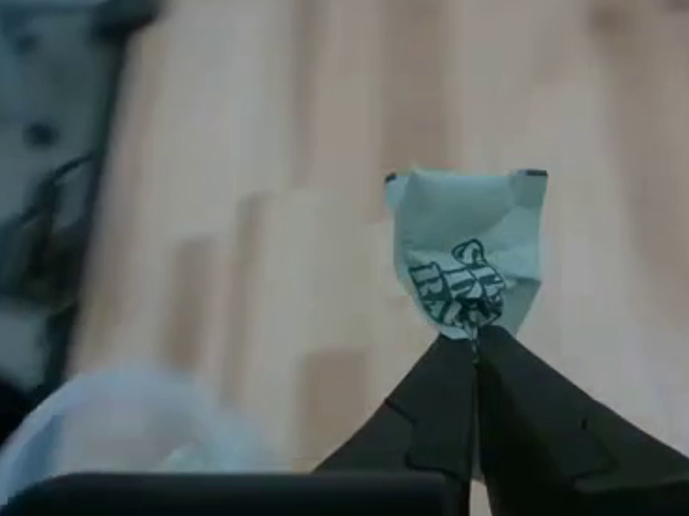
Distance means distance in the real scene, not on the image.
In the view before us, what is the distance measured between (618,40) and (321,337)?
24.7 cm

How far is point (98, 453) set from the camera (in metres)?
0.28

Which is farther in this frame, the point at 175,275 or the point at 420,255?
the point at 175,275

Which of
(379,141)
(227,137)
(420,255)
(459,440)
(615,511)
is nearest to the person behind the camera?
(615,511)

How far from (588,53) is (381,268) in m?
0.18

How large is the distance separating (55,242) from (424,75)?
23.9 centimetres

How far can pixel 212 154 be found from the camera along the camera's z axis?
40.3 centimetres

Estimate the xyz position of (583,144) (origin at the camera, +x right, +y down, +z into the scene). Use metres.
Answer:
(0.134, -0.063, 0.326)

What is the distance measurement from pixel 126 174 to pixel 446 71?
8.67 inches

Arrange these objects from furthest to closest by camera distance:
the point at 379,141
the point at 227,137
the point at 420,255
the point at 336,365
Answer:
the point at 227,137, the point at 379,141, the point at 336,365, the point at 420,255

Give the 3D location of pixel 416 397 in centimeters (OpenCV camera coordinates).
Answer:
(0.9, 1.7, 7.6)

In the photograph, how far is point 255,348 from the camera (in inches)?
13.52

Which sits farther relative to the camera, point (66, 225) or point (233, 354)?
point (66, 225)

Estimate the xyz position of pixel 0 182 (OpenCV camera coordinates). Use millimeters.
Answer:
(-847, -190, 1603)

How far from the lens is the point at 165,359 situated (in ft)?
1.18

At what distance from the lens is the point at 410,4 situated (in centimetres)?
40.1

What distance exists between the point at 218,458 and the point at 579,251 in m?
0.20

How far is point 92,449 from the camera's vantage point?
28.1 centimetres

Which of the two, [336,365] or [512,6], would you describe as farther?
[512,6]

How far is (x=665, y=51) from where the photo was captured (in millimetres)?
332

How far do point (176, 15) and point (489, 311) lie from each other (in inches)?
16.66

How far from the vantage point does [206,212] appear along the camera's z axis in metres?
0.39

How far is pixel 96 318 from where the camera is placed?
1.259 ft
